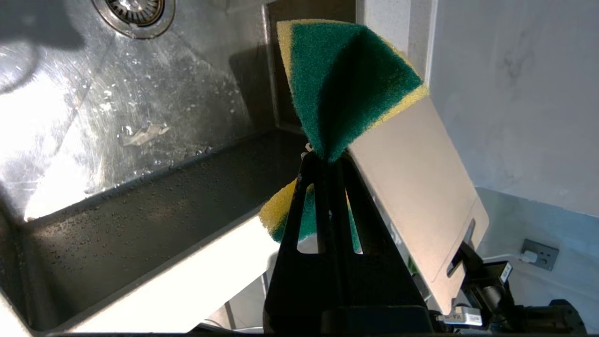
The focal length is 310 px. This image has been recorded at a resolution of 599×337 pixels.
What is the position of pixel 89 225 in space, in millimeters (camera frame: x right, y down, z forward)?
(-277, 66, 395)

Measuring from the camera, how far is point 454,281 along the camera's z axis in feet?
1.576

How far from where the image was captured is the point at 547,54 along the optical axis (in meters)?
0.472

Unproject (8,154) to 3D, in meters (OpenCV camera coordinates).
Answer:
(-0.356, -0.025, 0.368)

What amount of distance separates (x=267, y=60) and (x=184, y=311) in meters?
0.468

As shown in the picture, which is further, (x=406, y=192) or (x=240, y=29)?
(x=240, y=29)

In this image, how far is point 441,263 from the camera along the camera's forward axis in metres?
0.456

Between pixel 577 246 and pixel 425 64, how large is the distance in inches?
30.19

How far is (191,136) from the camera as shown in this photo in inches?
20.87

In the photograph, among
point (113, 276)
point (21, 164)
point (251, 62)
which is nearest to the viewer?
point (113, 276)

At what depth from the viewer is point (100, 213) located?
1.368 ft

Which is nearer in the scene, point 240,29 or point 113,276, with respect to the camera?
point 113,276

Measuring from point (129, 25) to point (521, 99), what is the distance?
631 millimetres

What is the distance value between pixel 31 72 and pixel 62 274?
9.69 inches

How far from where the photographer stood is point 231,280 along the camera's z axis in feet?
1.281

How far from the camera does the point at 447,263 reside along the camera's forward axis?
0.461 metres

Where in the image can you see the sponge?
(348, 79)

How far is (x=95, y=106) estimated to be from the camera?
1.379 ft
